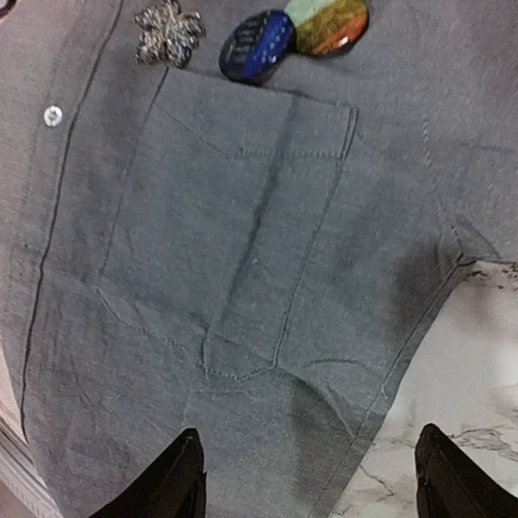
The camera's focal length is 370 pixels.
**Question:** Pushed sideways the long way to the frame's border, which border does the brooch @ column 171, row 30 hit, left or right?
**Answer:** right

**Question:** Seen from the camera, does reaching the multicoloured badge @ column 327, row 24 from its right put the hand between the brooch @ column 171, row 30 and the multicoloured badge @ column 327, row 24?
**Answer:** no

